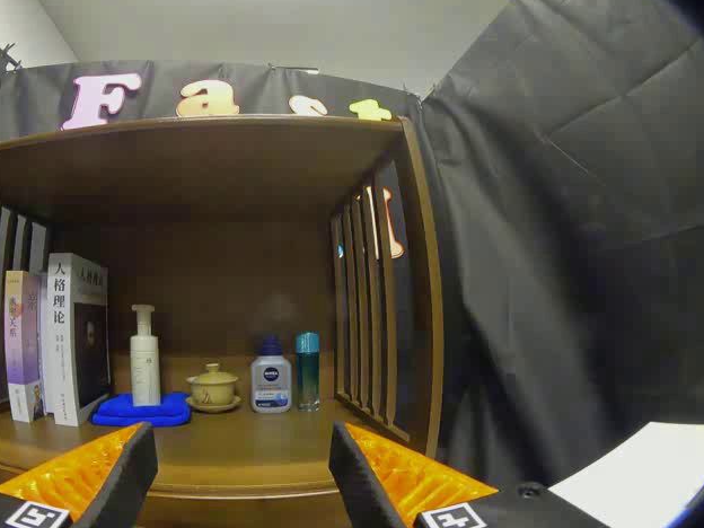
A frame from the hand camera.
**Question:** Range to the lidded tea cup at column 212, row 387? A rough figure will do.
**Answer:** Estimated at 0.48 m.

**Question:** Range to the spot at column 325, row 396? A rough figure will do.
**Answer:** Estimated at 0.61 m.

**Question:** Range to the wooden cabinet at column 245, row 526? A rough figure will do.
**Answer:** Estimated at 0.23 m.

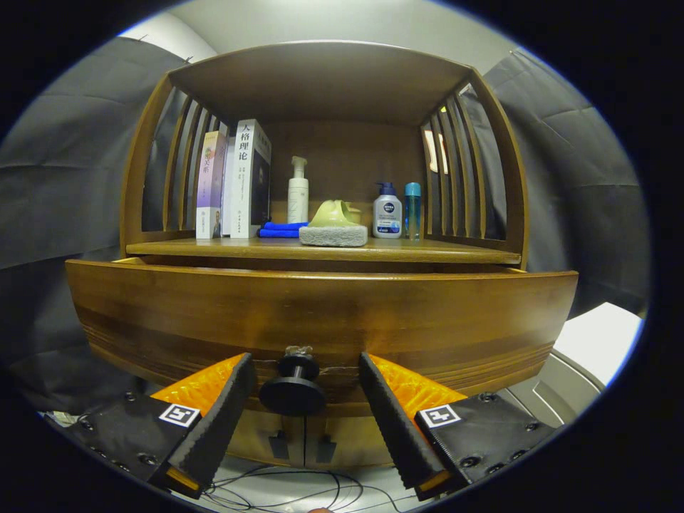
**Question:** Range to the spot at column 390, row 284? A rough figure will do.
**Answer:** Estimated at 0.14 m.

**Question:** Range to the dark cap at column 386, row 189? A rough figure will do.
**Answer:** Estimated at 0.48 m.

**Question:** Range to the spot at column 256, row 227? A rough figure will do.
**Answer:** Estimated at 0.43 m.

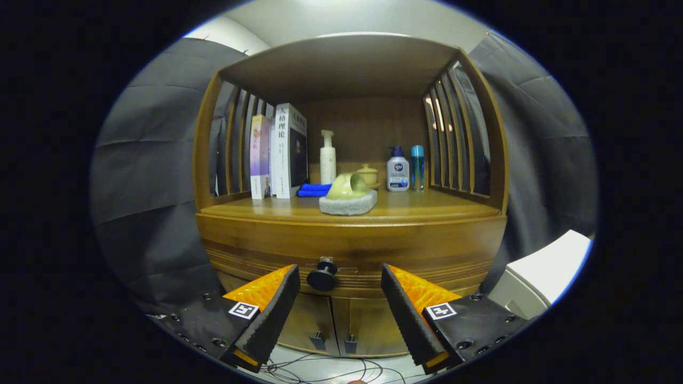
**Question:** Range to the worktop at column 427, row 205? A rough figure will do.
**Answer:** Estimated at 0.28 m.

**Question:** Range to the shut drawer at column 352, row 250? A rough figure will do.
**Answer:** Estimated at 0.22 m.

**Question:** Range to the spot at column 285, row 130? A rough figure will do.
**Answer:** Estimated at 0.37 m.

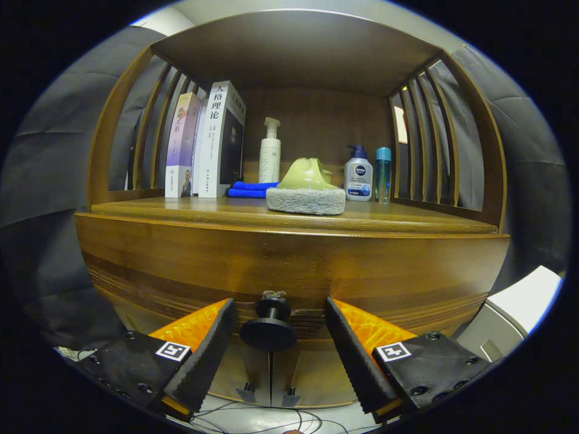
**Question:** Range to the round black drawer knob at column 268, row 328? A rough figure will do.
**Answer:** Estimated at 0.11 m.

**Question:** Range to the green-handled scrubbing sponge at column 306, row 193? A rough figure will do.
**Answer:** Estimated at 0.16 m.

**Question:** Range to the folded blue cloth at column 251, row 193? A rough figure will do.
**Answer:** Estimated at 0.33 m.

